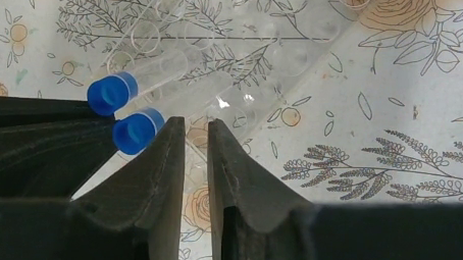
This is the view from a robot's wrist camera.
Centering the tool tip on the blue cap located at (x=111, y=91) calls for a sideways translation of 2.9 centimeters to the left.
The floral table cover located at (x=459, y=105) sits 19.2 centimeters from the camera.
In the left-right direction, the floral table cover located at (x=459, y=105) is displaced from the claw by 11.6 centimeters to the right.
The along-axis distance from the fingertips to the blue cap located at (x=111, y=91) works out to 1.0 centimeters.
